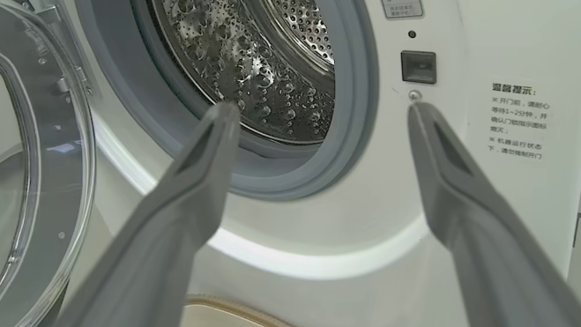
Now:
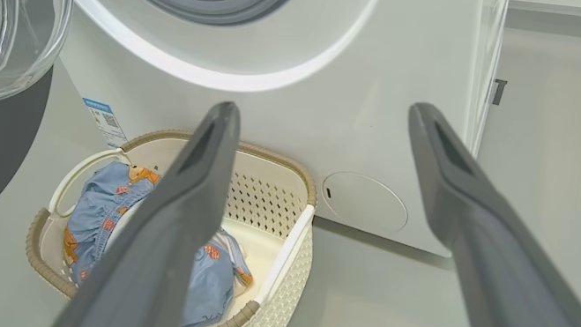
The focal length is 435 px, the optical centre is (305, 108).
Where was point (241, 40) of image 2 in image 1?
[276, 214]
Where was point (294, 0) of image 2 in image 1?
[336, 188]
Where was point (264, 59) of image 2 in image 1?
[302, 237]
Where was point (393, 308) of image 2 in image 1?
out of view
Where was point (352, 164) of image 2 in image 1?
out of view
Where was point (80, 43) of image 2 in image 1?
[113, 188]
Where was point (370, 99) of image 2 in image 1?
[426, 309]
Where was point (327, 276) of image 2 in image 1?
out of view
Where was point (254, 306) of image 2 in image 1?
out of view
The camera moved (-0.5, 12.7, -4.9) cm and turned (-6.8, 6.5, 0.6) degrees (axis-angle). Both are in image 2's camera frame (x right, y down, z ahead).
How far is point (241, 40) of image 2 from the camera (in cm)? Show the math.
Same point in image 1: (276, 214)
Lens distortion: small
With the camera's turn undone = (276, 214) rotated by (6.8, -6.5, -0.6) degrees = (228, 162)
Shift in y = 162 - 40 = 122 px
Pixels from centre = 162 - 108 = 54 px
Depth = (focal length · move down - pixels from centre · move ahead) / shift = (435 · 12.7 - 54 · (-4.9)) / 122 = (5524.5 - (-264.6)) / 122 = 5789.1 / 122 = 47.5 cm
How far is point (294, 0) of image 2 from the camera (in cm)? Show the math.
Same point in image 1: (336, 188)
Lens distortion: small
With the camera's turn undone = (336, 188) rotated by (6.8, -6.5, -0.6) degrees = (287, 135)
Shift in y = 135 - 0 = 135 px
Pixels from centre = 135 - 108 = 27 px
Depth = (focal length · move down - pixels from centre · move ahead) / shift = (435 · 12.7 - 27 · (-4.9)) / 135 = (5524.5 - (-132.3)) / 135 = 5656.8 / 135 = 41.9 cm
